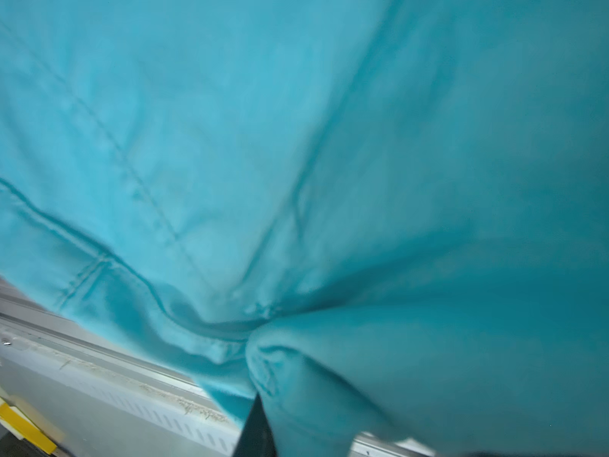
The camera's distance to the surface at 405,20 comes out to 4.9 centimetres.
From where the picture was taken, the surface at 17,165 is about 8.1 centimetres away.
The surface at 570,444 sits 7.1 centimetres from the camera.
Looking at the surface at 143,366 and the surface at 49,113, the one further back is the surface at 143,366.
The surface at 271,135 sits 5.7 centimetres from the camera.
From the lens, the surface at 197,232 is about 7.0 centimetres away.
